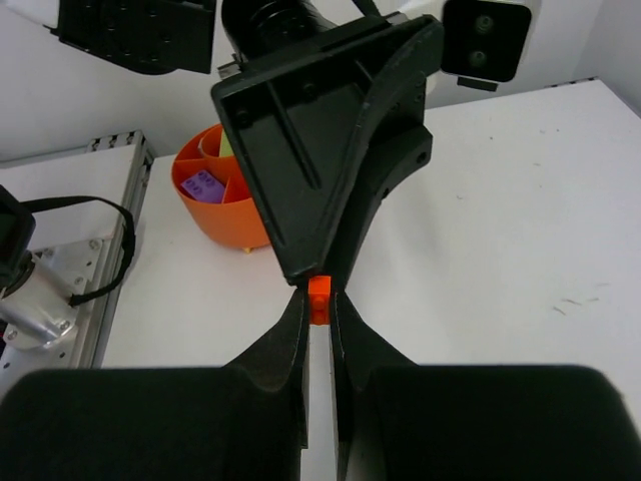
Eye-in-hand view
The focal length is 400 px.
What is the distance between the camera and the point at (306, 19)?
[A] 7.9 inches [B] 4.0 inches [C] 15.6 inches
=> [A]
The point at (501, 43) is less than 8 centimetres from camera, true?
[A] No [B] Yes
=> [A]
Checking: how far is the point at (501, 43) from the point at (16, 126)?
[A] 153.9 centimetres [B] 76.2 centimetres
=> [B]
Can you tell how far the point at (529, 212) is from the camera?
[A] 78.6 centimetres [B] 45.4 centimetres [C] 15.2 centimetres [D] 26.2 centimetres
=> [B]
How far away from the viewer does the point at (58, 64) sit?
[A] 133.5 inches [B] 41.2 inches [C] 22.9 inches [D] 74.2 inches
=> [C]
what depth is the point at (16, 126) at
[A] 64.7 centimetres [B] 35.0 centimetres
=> [A]
